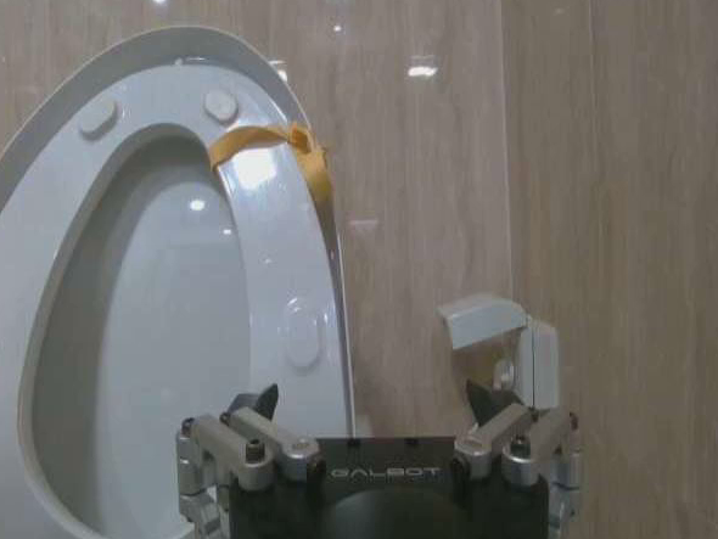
Is it more than 8 inches from the camera to the raised lid near (149, 52)? yes
Is it more than 30 inches from the camera to the spot at pixel (623, 397)? no
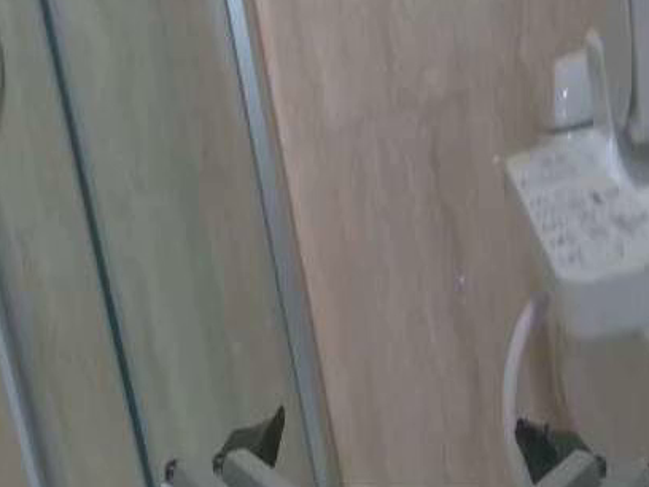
Is it more than 18 inches from the camera to the spot at pixel (245, 362)? yes
Is it more than 17 inches from the camera to the spot at pixel (462, 409)? yes
